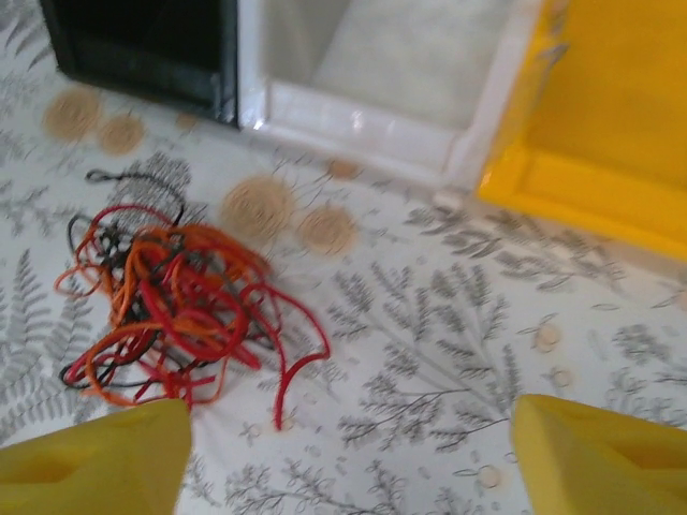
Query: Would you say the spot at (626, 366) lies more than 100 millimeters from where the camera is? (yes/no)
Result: Yes
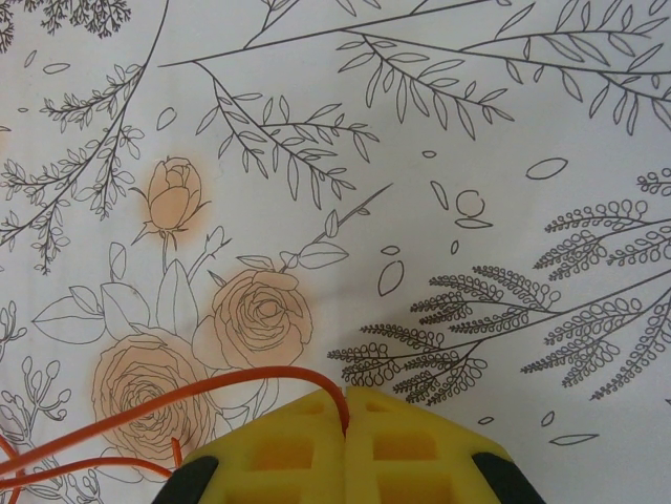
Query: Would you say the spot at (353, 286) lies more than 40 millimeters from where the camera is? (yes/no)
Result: Yes
